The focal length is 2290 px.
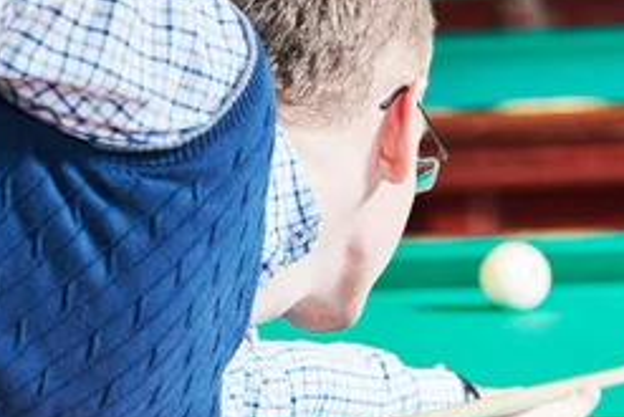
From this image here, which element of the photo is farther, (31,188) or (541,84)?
(541,84)

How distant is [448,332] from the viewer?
8.75 feet

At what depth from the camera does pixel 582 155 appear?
393 centimetres

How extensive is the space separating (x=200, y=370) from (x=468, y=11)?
430 cm

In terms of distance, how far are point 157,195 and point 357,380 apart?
0.63 metres

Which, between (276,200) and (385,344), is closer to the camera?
(276,200)

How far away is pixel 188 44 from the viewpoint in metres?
1.44

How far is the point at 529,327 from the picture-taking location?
268cm

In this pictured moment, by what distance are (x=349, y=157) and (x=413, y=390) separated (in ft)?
1.36

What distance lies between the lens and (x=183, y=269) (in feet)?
5.02

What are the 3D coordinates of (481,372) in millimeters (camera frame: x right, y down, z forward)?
(177, 172, 2401)

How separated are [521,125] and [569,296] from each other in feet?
3.52

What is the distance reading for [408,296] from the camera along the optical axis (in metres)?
2.94

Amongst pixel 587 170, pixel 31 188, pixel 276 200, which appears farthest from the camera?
pixel 587 170

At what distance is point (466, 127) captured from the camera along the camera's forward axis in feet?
12.9

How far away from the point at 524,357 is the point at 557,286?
476mm

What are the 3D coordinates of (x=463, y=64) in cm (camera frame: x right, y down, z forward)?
(30, -28, 446)

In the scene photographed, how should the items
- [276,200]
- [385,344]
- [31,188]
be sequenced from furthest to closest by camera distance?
[385,344], [276,200], [31,188]

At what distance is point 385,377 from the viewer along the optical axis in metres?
2.08

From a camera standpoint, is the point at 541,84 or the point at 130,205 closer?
the point at 130,205

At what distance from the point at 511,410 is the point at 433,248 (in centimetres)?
122

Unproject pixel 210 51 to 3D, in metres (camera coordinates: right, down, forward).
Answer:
(-0.06, -0.10, 1.45)

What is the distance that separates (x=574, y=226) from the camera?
13.4ft
